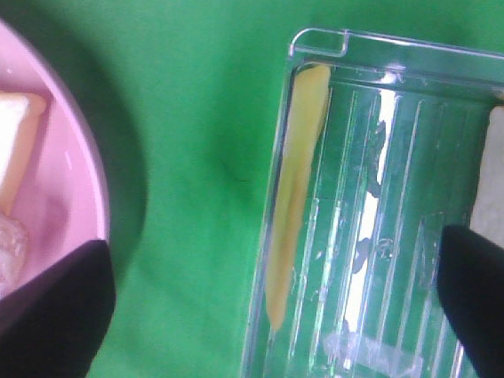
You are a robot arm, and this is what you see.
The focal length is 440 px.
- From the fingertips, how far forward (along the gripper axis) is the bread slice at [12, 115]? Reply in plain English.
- The fingertips would draw even with the bread slice at [12, 115] after a forward move of 7.9 cm.
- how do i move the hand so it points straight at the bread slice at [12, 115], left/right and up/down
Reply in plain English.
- In the wrist camera view, aligning the jaws with the bread slice at [12, 115] takes a move of 10.4 cm to the left and 1.9 cm up.
